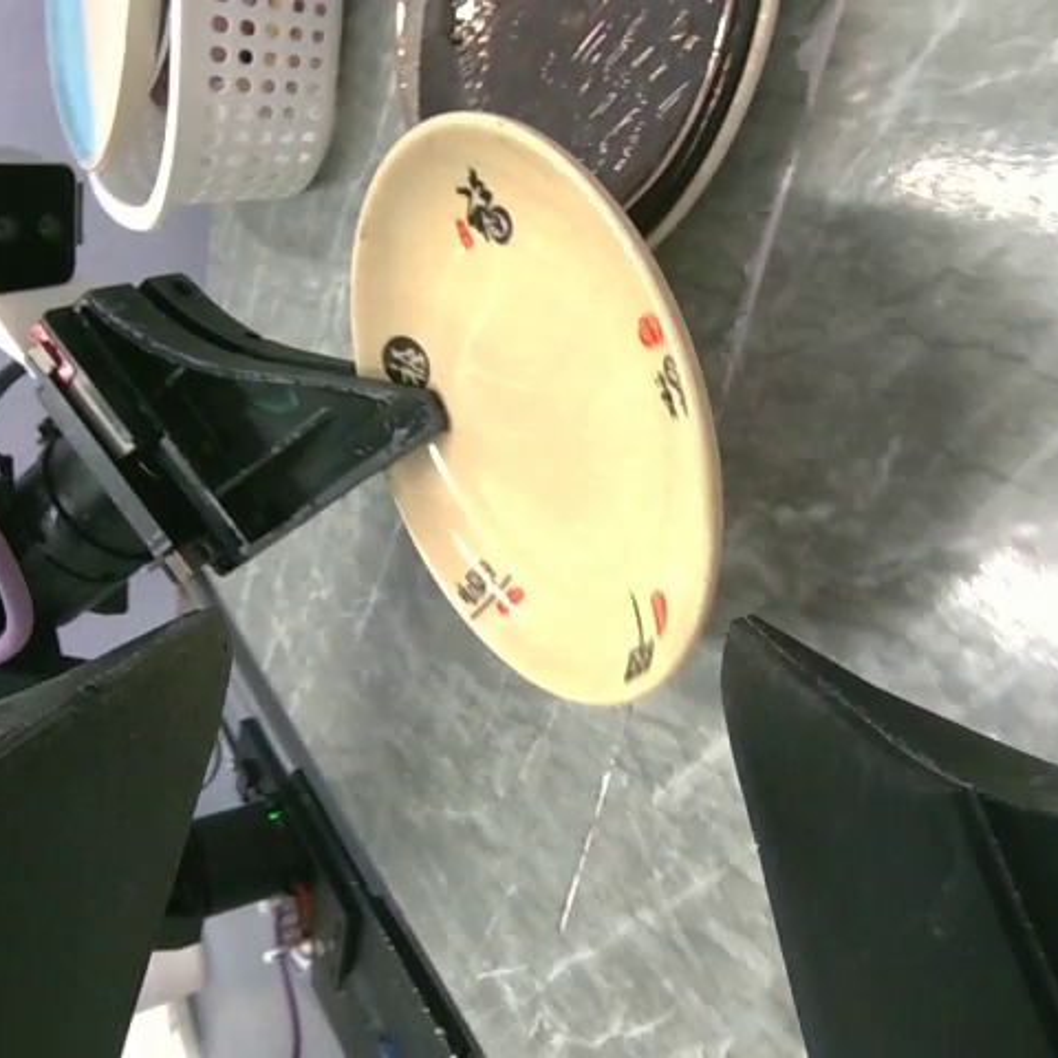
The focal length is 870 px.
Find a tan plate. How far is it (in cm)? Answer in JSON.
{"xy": [563, 508], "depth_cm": 24.4}
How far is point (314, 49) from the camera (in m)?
0.400
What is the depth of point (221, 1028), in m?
0.807
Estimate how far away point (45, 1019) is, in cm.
9.2
